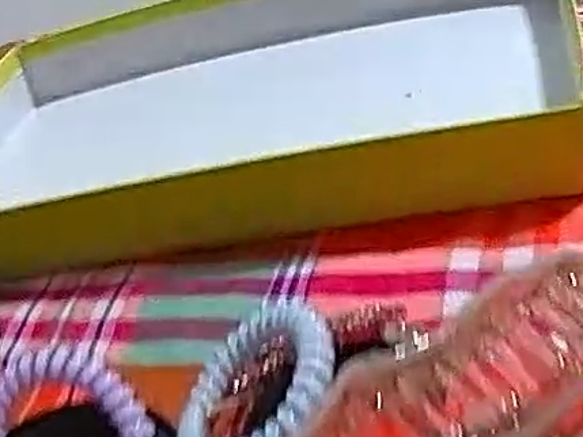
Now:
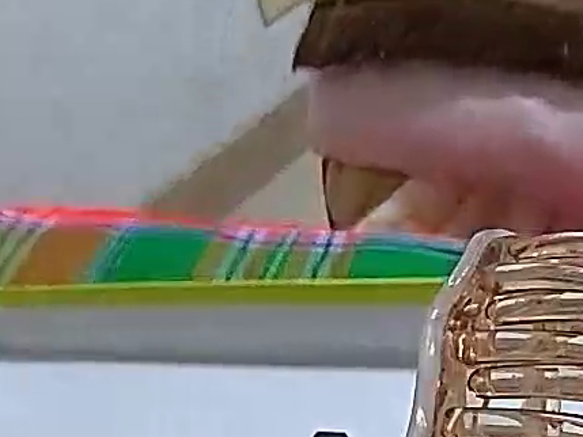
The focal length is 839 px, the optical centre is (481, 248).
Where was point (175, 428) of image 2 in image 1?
[185, 91]
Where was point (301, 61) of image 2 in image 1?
out of view
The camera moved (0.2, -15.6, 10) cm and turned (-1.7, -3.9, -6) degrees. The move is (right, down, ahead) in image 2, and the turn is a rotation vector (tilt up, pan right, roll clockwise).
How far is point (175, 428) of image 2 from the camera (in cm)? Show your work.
Match in image 1: (185, 91)
Lens distortion: too large to triangulate
Estimated depth ≈ 26.5 cm
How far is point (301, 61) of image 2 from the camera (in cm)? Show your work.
Match in image 1: out of view, so can't triangulate
Estimated depth ≈ 48.7 cm
